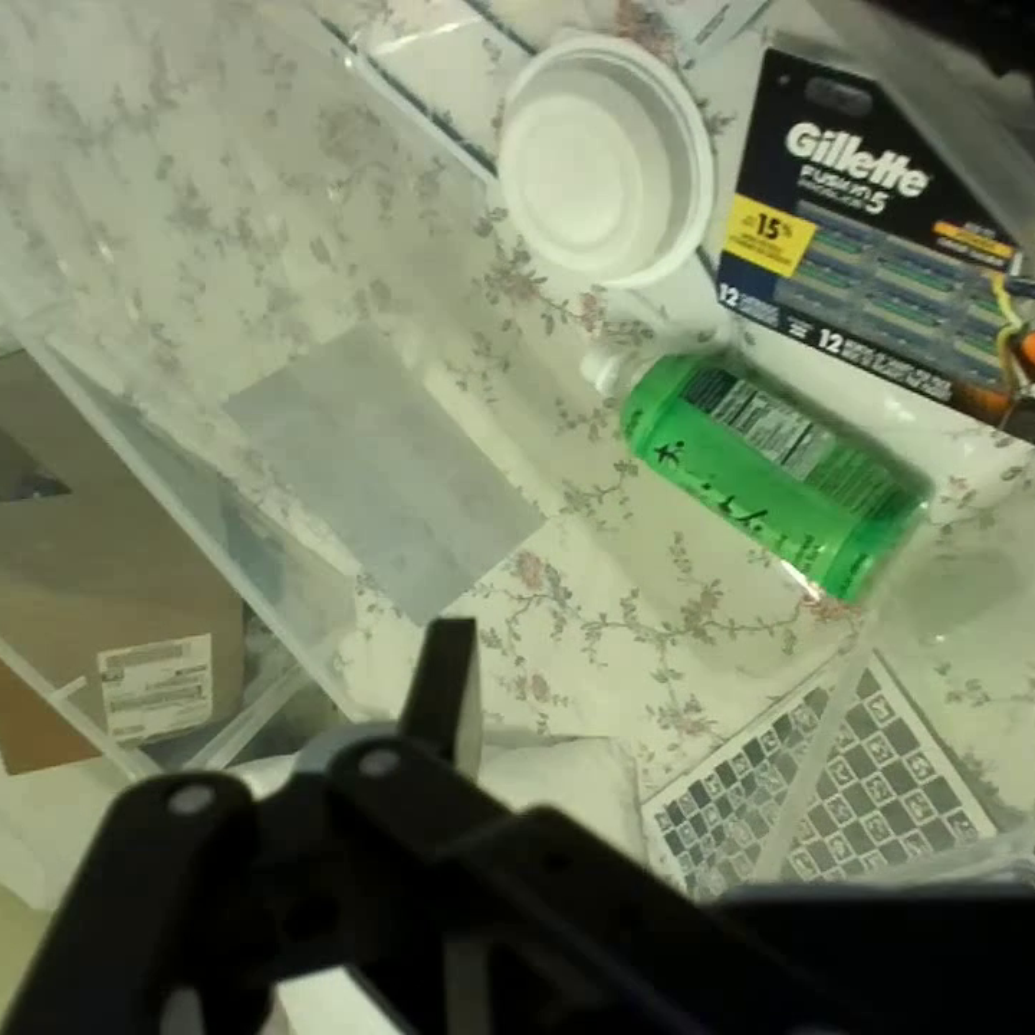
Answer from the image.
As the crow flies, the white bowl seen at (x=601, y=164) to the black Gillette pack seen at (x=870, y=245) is 133 mm.
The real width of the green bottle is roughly 70 mm.
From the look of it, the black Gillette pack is 450 mm from the camera.
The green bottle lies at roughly 508 mm from the camera.
